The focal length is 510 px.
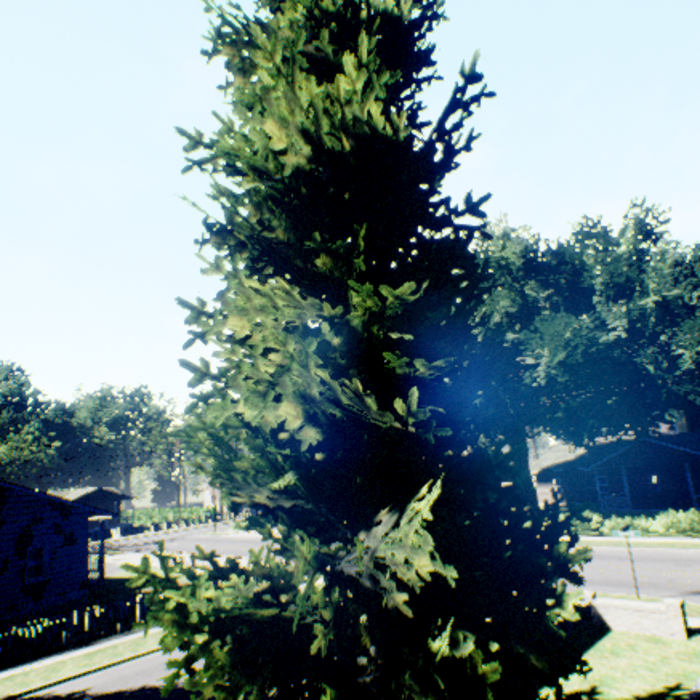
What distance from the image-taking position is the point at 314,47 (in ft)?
29.8

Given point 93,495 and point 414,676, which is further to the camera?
point 93,495

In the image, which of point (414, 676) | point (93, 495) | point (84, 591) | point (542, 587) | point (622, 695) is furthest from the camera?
point (93, 495)

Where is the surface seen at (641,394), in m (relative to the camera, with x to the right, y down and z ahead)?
(18.84, 2.91, 31.84)

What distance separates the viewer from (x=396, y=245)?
8980 mm

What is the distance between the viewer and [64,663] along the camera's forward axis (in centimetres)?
1738

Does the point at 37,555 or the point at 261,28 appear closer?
the point at 261,28

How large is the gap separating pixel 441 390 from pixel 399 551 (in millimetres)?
2557

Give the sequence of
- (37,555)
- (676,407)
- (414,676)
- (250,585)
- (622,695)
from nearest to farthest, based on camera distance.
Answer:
(414,676), (250,585), (622,695), (37,555), (676,407)

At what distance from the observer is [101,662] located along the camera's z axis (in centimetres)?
1710

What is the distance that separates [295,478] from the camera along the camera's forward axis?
23.5 feet

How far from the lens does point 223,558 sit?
30.9 meters

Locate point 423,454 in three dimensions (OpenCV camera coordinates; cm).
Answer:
(121, 169, 816)

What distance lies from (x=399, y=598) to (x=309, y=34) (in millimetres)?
9032

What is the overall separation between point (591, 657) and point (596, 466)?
110 ft

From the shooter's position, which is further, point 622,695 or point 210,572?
point 622,695

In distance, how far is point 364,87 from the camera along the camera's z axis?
29.6 feet

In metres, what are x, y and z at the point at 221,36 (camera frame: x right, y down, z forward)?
(-2.20, -5.47, 9.26)

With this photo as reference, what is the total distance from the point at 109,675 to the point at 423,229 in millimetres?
16652

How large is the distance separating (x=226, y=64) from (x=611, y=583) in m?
21.8

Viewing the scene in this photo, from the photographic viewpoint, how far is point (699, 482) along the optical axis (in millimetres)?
40427

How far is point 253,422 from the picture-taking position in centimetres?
663

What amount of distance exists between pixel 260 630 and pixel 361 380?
144 inches
